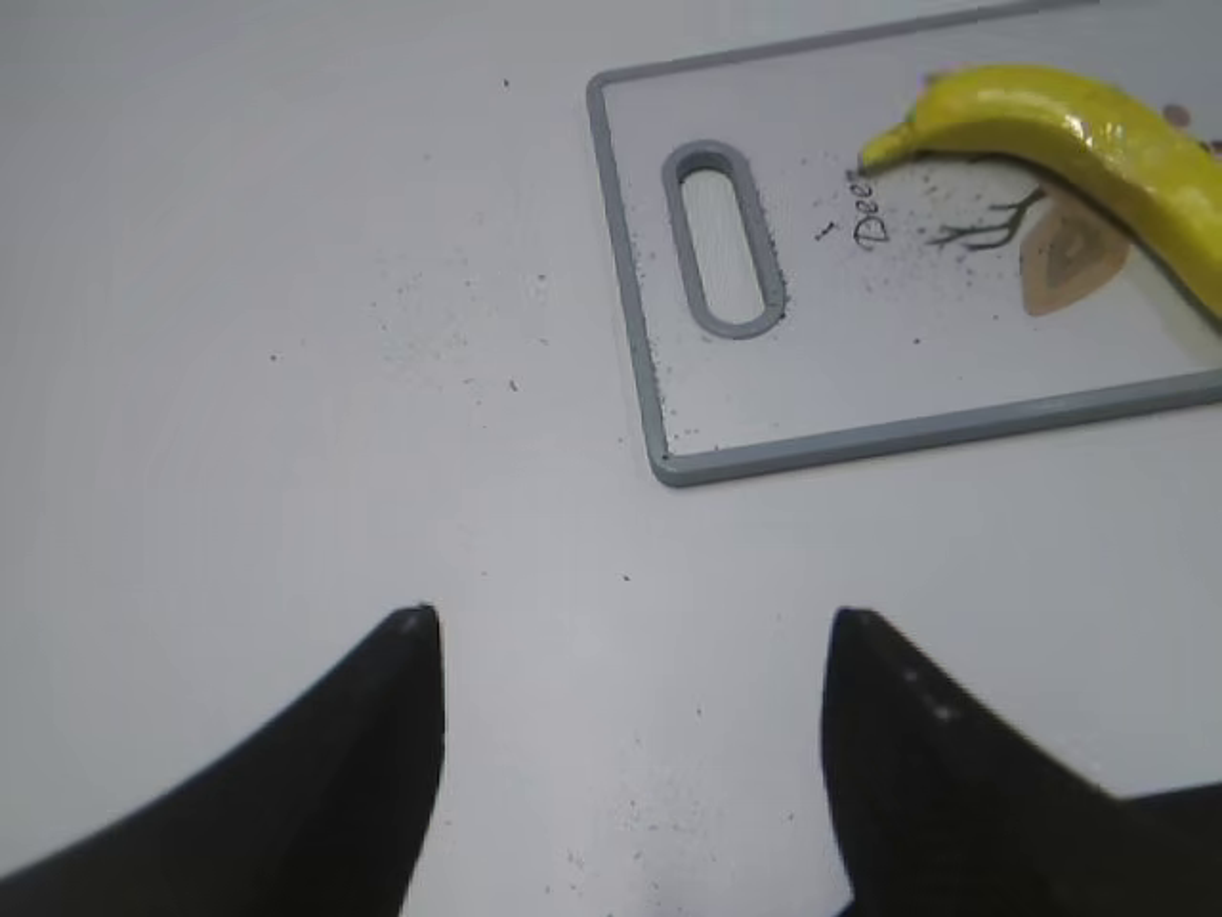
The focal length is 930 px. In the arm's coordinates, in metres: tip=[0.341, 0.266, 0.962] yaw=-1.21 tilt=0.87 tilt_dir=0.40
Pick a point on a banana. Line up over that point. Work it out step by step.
Banana: pixel (1089, 132)
Going straight down, the gripper lands at: (646, 844)
Offset right in the picture ~ 0.179 m
Offset up in the picture ~ 0.262 m
Picture right, in the arm's axes = (cos(yaw), sin(yaw)) = (cos(-1.21), sin(-1.21)) = (0.353, -0.936)
Picture up, in the arm's axes = (-sin(yaw), cos(yaw)) = (0.936, 0.353)
Move = offset right * picture right + offset up * picture up = 0.179 * (0.353, -0.936) + 0.262 * (0.936, 0.353) = (0.308, -0.075) m
New position = tip + move = (0.341, 0.266) + (0.308, -0.075) = (0.649, 0.191) m
Length of the move = sqrt(0.308**2 + (-0.075)**2) = 0.317 m
Already lined up (within 0.02 m)? 0.317 >= 0.02, so no
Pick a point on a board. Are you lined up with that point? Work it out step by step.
Board: pixel (821, 384)
Going straight down, the gripper lands at: (646, 844)
Offset right in the picture ~ 0.068 m
Offset up in the picture ~ 0.164 m
Picture right, in the arm's axes = (cos(yaw), sin(yaw)) = (cos(-1.21), sin(-1.21)) = (0.353, -0.936)
Picture up, in the arm's axes = (-sin(yaw), cos(yaw)) = (0.936, 0.353)
Move = offset right * picture right + offset up * picture up = 0.068 * (0.353, -0.936) + 0.164 * (0.936, 0.353) = (0.178, -0.006) m
New position = tip + move = (0.341, 0.266) + (0.178, -0.006) = (0.519, 0.260) m
Length of the move = sqrt(0.178**2 + (-0.006)**2) = 0.178 m
Lined up (within 0.02 m)? 0.178 >= 0.02, so no
